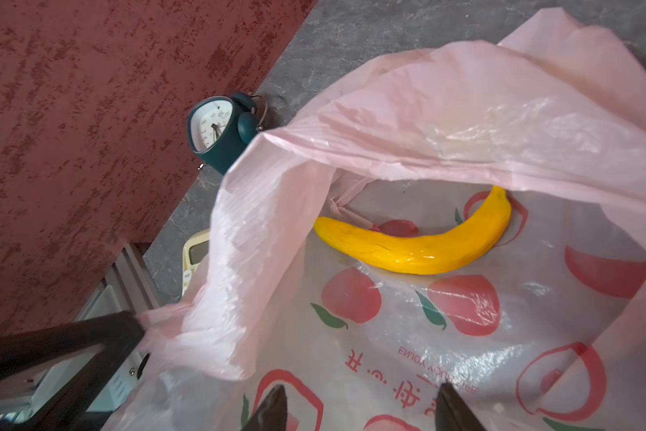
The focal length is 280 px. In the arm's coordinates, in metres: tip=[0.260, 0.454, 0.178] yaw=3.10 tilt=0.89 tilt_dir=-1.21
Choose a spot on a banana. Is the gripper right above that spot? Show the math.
Banana: at (416, 251)
Going straight down, the gripper lands at: (438, 367)
Offset right in the picture ≈ -0.005 m
Offset up in the picture ≈ 0.087 m
Picture right, in the arm's axes = (cos(yaw), sin(yaw)) = (cos(3.10), sin(3.10)) = (-0.999, 0.042)
Picture up, in the arm's axes = (-sin(yaw), cos(yaw)) = (-0.042, -0.999)
Move = offset right × picture right + offset up × picture up = -0.005 × (-0.999, 0.042) + 0.087 × (-0.042, -0.999) = (0.001, -0.087) m
Goal = tip + move = (0.260, 0.454) + (0.001, -0.087) = (0.261, 0.367) m
Distance to move = √(0.001² + (-0.087)²) = 0.087 m
Lined up (within 0.02 m)? 0.087 ≥ 0.02, so no
